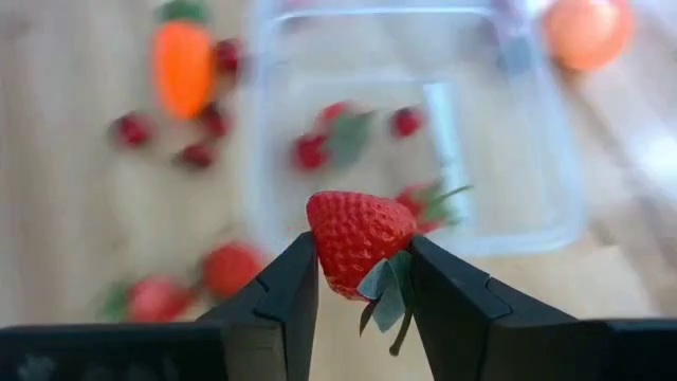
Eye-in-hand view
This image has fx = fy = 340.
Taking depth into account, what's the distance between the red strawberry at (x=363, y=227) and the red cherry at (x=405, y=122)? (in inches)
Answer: approximately 6.6 inches
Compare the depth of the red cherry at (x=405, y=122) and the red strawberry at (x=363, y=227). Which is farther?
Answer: the red cherry
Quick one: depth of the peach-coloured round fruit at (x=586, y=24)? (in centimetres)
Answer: approximately 24.8 centimetres
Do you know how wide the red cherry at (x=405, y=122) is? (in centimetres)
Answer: approximately 2.3 centimetres
